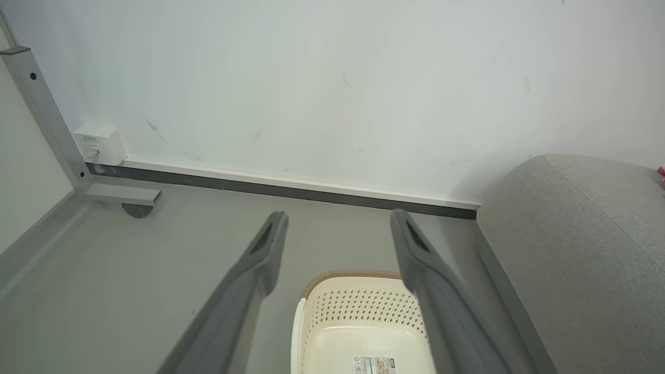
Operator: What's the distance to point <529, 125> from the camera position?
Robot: 25.7 in
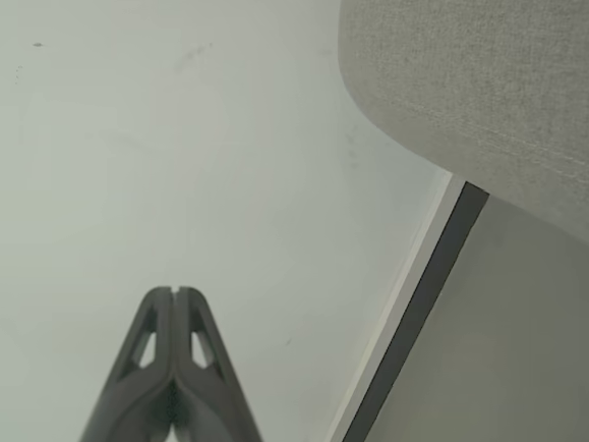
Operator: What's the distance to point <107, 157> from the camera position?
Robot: 22.4 in
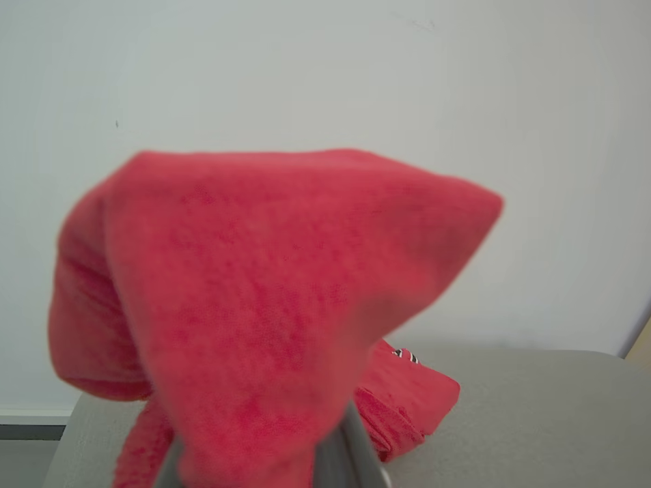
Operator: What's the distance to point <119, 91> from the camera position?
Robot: 17.1 in
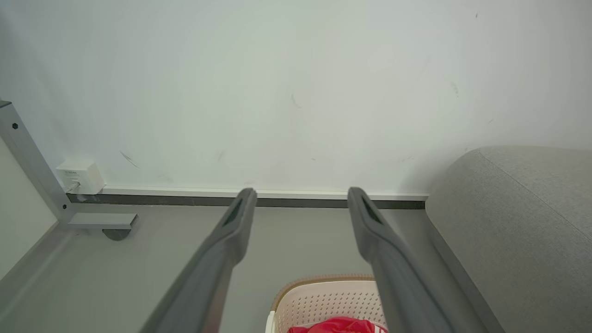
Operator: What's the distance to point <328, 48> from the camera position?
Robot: 20.8 in
